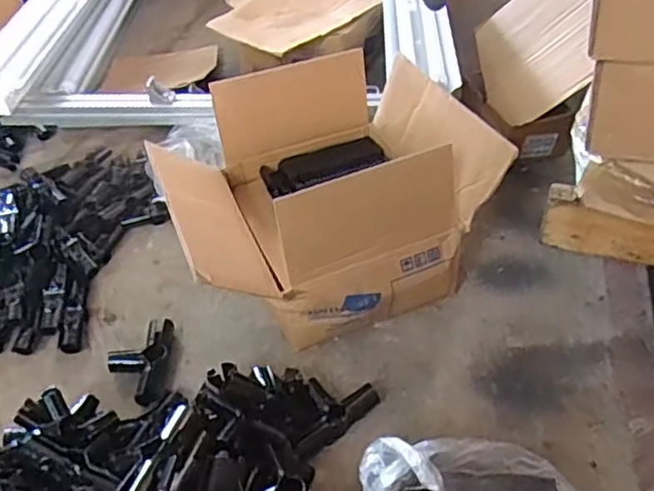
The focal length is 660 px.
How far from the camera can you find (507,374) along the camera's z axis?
93.7 centimetres

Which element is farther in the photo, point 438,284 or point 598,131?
point 438,284

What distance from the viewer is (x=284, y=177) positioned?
1.144 m

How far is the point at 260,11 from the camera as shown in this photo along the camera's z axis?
5.142 ft

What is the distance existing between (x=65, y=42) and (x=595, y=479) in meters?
1.258

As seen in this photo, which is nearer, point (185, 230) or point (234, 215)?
point (185, 230)

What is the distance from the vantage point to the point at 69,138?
4.632 ft

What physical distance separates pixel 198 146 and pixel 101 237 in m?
0.254

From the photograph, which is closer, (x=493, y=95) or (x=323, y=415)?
(x=323, y=415)

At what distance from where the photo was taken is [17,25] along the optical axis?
129.2 cm

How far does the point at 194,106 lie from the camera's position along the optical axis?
4.101 ft

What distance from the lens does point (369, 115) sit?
119.0 cm

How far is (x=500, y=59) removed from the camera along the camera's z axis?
1.364 metres

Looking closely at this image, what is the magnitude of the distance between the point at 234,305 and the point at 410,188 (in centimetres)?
34.2

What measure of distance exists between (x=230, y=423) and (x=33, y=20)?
0.943 m

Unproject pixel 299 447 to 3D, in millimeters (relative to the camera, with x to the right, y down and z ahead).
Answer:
(-35, 259, 845)

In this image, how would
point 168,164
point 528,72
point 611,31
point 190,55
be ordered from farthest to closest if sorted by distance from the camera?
point 190,55 → point 528,72 → point 168,164 → point 611,31

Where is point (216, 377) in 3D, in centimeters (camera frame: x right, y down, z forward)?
(-14.4, 17.3, 86.1)

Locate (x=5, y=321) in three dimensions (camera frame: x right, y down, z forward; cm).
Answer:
(-48.9, 11.6, 100.0)

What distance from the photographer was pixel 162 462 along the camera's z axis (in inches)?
27.66

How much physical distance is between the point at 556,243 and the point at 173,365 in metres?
0.617

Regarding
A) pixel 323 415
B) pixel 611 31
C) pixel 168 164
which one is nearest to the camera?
pixel 611 31

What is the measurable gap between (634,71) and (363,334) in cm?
50.4
